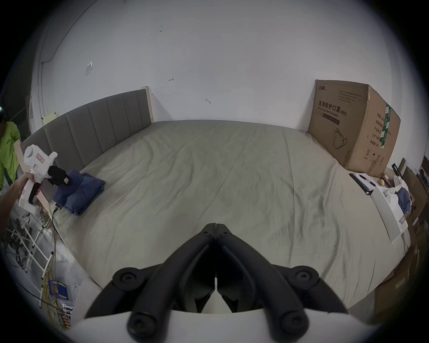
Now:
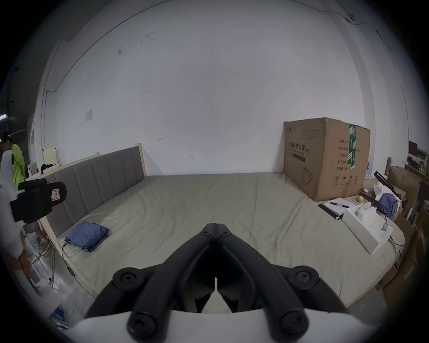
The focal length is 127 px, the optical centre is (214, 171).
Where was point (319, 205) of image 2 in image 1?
[350, 174]
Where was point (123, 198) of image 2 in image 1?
[125, 145]
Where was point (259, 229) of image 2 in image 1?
[301, 185]
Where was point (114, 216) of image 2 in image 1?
[113, 166]
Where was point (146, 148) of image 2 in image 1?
[154, 92]
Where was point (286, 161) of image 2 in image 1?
[312, 121]
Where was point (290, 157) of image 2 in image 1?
[319, 118]
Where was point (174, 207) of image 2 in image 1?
[190, 151]
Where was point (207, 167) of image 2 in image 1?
[226, 113]
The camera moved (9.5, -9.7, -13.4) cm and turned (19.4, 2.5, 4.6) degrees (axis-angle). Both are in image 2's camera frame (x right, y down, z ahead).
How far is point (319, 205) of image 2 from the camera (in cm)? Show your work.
Same point in image 1: (350, 174)
Lens distortion: too large to triangulate
Depth by eye ≈ 55.7 cm
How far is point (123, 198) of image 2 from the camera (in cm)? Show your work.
Same point in image 1: (125, 145)
Lens distortion: too large to triangulate
Depth by eye ≈ 80.3 cm
